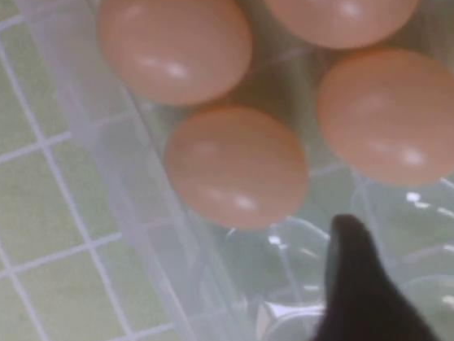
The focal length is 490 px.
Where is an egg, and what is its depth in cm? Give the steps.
Location: (395, 115)
Opposite edges: (396, 49), (396, 185)
Span in the image = 185 - 49 = 136 px
True span ≈ 4.5 cm
Depth = focal length · true span / span in the image = 490 · 4.5 / 136 = 16.2 cm
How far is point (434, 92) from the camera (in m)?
0.155
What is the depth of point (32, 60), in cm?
20.3
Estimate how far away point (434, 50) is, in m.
0.188
